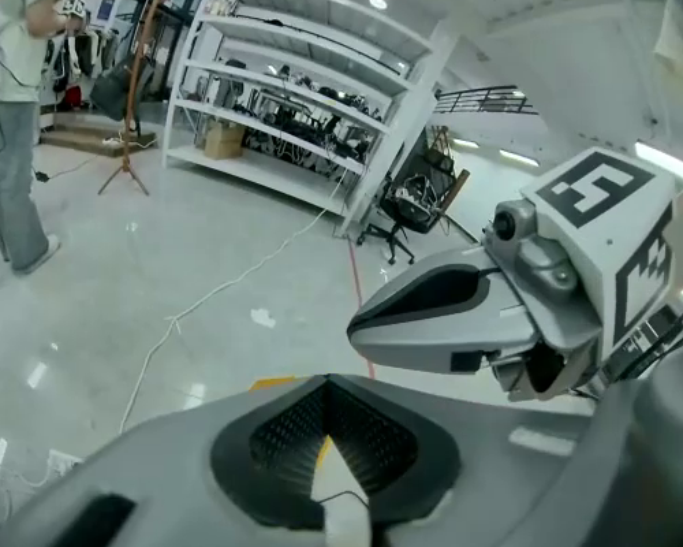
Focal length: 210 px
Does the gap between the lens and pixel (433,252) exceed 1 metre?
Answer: yes
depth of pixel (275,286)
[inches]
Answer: It's about 40.9 inches away.
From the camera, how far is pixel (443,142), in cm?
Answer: Pixel (443,142) sits about 509.7 centimetres away.
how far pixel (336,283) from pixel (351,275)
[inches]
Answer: Straight line: 7.6 inches.
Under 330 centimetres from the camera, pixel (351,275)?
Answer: yes
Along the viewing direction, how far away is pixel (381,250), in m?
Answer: It's about 2.093 metres away.
